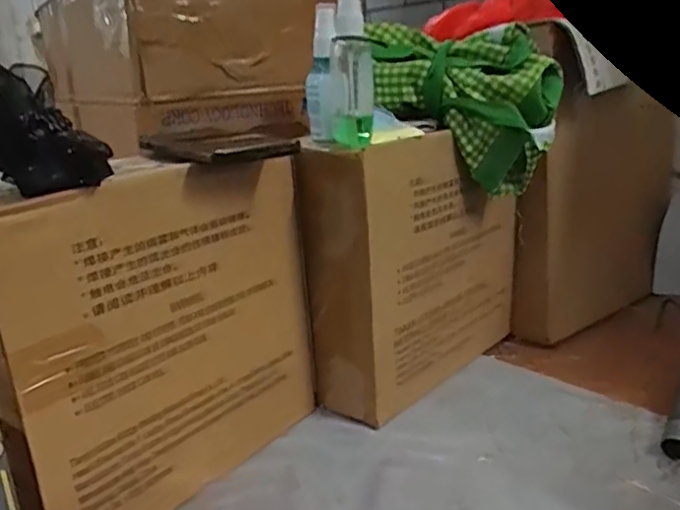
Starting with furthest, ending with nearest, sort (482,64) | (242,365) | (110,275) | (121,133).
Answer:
(121,133), (482,64), (242,365), (110,275)

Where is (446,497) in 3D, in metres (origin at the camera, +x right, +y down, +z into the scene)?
(0.087, 0.197, 0.495)

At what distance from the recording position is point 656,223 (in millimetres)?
872

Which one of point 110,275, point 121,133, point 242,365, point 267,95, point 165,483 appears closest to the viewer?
point 110,275

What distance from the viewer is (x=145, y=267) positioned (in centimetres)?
44.9

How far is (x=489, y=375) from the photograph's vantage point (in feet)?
2.232

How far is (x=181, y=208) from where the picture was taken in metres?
0.465

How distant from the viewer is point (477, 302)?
2.341 ft

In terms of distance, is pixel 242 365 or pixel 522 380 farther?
pixel 522 380

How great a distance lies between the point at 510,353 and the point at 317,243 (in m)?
0.333

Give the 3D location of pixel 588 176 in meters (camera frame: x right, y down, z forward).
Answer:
(0.309, -0.097, 0.758)

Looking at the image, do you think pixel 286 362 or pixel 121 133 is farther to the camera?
pixel 121 133

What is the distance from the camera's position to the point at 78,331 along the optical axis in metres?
0.409

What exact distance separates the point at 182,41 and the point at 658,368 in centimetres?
68.5

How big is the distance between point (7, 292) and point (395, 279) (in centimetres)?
33.1

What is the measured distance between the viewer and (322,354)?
626mm

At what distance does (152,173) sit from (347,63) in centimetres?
20.4

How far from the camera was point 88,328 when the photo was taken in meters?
0.416

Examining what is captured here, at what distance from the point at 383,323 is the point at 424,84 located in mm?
249

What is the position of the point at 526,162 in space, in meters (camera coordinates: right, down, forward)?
(0.189, -0.093, 0.618)

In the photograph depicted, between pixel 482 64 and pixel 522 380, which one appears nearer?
pixel 482 64

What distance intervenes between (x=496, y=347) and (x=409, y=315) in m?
0.216

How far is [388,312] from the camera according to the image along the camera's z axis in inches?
22.92
